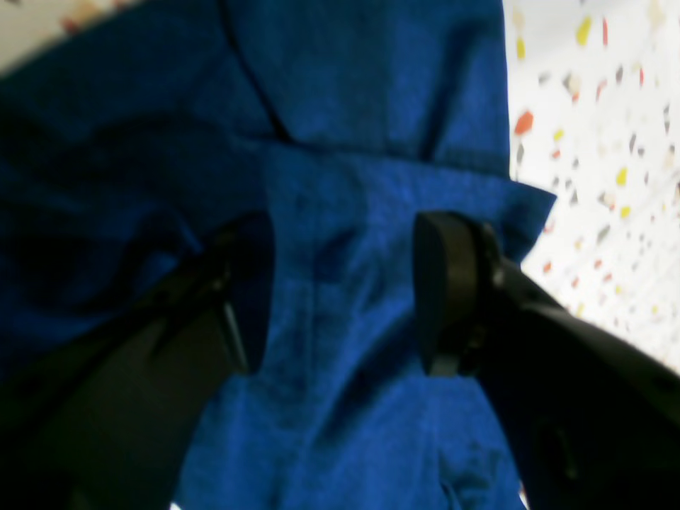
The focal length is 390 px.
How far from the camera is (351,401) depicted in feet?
0.563

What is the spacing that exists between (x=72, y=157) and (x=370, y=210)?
94 mm

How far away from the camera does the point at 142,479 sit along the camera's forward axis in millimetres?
69

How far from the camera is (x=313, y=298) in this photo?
0.147 meters

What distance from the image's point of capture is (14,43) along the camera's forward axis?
90 mm

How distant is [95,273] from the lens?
0.113 m

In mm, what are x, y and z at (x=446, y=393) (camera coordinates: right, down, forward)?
(59, 76, 210)

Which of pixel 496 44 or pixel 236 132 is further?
pixel 496 44

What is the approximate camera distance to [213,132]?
0.381 ft

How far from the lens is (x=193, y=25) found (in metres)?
0.105

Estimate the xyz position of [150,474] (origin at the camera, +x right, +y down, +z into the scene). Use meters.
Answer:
(-0.035, 0.041, 0.071)

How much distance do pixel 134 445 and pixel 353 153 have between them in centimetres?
10.7

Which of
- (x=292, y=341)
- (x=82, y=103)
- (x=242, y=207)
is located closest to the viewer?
(x=82, y=103)

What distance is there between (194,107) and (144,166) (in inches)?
0.86

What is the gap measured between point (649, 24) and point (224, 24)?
231 mm

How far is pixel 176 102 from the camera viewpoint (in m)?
0.110

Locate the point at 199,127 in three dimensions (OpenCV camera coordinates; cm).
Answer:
(-4.1, -3.7, 11.4)

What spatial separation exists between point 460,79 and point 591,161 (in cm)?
11.9

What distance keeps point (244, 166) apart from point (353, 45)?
0.054 m

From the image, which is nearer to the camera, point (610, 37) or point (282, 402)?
point (282, 402)

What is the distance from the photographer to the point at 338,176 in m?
0.137

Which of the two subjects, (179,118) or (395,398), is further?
(395,398)

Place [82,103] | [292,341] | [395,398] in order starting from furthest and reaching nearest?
[395,398]
[292,341]
[82,103]
